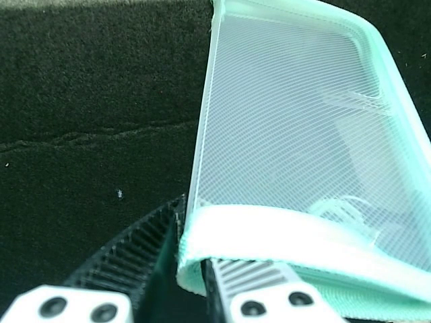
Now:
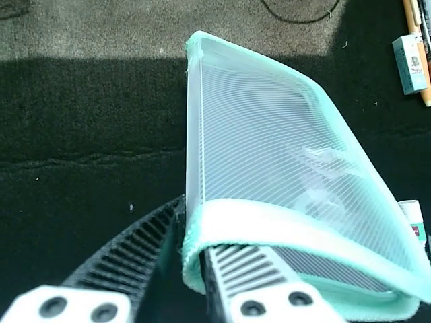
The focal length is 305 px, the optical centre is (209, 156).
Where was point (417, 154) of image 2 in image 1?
out of view
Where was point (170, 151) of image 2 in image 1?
[160, 127]
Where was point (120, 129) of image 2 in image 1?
[97, 101]
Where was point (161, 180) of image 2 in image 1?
[152, 162]
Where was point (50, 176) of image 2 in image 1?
[21, 161]
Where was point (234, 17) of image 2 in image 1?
out of view
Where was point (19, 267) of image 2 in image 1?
[5, 258]
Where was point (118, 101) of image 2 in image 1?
[90, 64]
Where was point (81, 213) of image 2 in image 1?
[64, 201]
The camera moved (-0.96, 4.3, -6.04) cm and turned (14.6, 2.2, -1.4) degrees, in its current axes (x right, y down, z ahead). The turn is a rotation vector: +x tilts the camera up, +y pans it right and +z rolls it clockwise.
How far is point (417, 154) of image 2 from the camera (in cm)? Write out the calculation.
Same point in image 1: out of view, so can't triangulate
Depth by eye ≈ 32.3 cm
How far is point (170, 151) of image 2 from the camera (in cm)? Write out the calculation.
Same point in image 1: (160, 127)
Lens distortion: small
Without the rotation = (160, 127) rotated by (-14.6, -2.2, 1.4) degrees = (147, 204)
Parallax in y = 204 - 151 = 53 px
Pixels from centre = 204 - 156 = 48 px
Depth = (focal length · move down - pixels from centre · move ahead) / parallax = (305 · 4.3 - 48 · (-6.04)) / 53 = (1311.5 - (-289.92)) / 53 = 1601.42 / 53 = 30.2 cm
